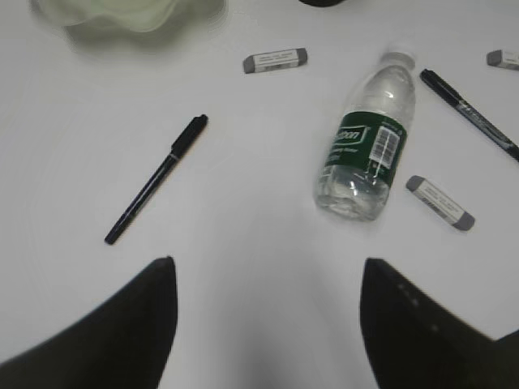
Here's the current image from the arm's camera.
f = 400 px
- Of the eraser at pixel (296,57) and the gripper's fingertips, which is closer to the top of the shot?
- the eraser at pixel (296,57)
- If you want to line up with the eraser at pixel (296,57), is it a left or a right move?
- right
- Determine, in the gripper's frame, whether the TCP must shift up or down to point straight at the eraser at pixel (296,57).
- up
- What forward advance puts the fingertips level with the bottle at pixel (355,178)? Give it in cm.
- 19.9 cm
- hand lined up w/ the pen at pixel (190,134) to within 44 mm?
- no
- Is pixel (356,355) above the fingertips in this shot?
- no
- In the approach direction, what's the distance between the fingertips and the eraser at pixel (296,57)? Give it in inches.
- 12.5 in
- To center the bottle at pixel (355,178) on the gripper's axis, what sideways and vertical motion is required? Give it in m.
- 0.072 m right, 0.038 m down
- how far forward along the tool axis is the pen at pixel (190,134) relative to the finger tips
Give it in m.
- 0.258 m
